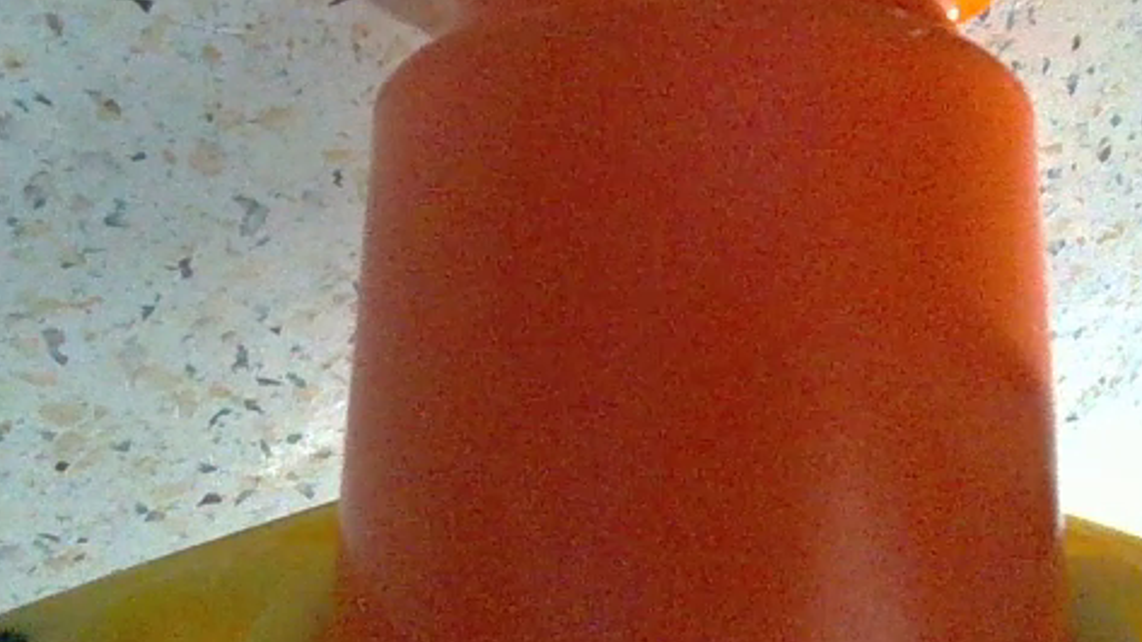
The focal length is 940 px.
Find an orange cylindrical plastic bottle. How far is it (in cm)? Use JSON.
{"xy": [701, 505], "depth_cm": 5.0}
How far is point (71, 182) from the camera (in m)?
0.106
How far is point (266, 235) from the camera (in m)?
0.116
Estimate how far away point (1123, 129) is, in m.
0.163
